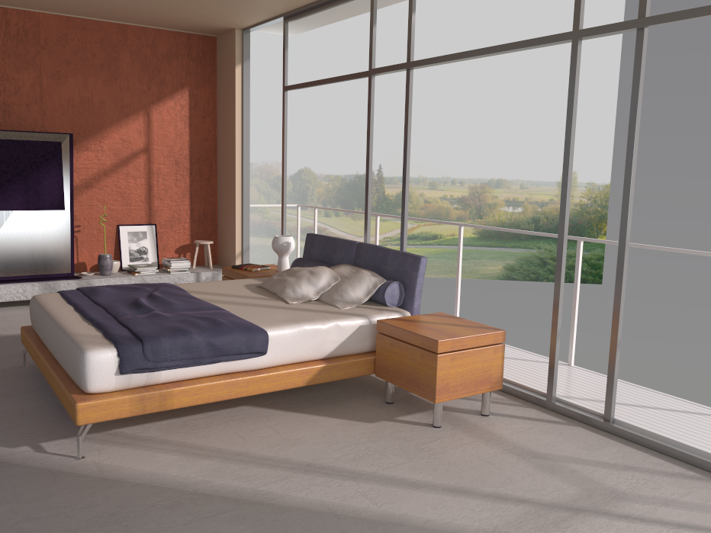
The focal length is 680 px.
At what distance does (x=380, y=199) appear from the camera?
25.0m

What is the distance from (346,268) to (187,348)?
173 cm

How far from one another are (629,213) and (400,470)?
1987mm

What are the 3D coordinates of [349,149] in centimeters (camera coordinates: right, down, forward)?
(-24, -428, 2488)

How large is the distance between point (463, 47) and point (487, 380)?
2167 cm

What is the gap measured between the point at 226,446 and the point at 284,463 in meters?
0.41

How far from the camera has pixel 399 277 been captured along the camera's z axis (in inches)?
198

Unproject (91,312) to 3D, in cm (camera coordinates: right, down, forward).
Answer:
(-171, 30, 438)

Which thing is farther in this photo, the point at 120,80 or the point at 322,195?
the point at 322,195

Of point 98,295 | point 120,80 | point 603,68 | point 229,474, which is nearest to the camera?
point 229,474

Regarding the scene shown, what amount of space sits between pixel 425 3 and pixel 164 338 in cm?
2259

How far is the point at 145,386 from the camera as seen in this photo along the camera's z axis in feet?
12.5

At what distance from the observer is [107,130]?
26.0 ft

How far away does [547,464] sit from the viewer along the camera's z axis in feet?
11.9

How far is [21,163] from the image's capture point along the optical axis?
711 centimetres

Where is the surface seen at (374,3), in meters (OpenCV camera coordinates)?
(0.16, -2.27, 5.86)

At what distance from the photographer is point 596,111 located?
2377 centimetres

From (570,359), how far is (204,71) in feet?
18.8

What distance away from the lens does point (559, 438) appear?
399 centimetres

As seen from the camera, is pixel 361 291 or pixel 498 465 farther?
pixel 361 291

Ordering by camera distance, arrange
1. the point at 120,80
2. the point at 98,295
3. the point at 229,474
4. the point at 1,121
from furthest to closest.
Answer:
the point at 120,80 → the point at 1,121 → the point at 98,295 → the point at 229,474

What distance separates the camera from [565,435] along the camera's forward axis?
4.05 metres

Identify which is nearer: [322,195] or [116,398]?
[116,398]
